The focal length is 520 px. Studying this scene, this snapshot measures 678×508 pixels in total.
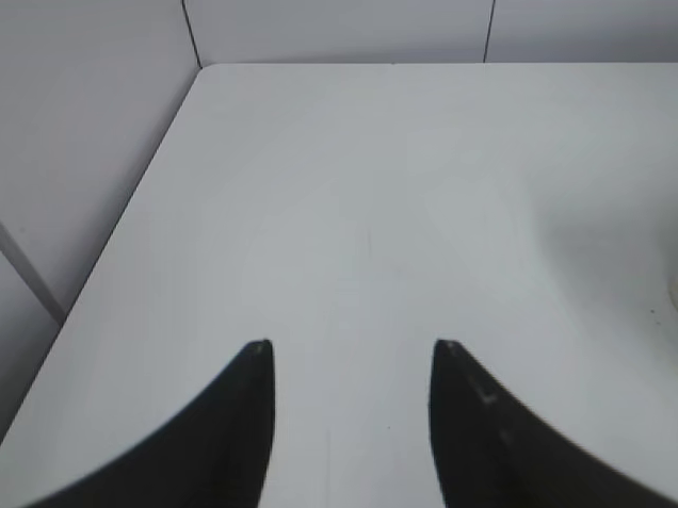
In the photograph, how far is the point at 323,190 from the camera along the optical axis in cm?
53.2

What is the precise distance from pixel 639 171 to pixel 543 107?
136 millimetres

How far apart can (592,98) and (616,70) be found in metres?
0.07

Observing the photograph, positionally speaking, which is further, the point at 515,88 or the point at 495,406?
the point at 515,88

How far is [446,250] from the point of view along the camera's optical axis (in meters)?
0.47

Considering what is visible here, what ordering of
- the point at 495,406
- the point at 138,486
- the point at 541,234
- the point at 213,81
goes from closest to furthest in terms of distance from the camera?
the point at 138,486
the point at 495,406
the point at 541,234
the point at 213,81

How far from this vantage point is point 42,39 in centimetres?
45.2

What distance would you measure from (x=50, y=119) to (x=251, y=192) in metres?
0.19

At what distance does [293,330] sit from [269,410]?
1.019ft

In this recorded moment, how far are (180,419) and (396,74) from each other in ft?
2.13

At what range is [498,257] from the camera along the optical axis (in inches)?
18.05

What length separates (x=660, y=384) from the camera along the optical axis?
1.226 feet

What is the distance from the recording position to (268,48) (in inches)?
28.60

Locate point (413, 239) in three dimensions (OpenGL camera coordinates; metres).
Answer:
(0.068, 0.014, -0.478)

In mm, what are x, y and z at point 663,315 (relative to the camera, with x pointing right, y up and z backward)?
(251, -48, -410)

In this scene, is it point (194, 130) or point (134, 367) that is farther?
point (194, 130)

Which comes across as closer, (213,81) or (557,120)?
(557,120)

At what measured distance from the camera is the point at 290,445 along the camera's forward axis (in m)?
0.36

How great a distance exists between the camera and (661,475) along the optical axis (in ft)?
1.10

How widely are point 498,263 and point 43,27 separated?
44.4 centimetres

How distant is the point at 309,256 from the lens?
1.551 ft

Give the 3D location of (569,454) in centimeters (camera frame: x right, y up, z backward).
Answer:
(3.3, -2.8, -7.6)

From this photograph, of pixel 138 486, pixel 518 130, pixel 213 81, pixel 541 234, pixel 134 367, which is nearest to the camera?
pixel 138 486
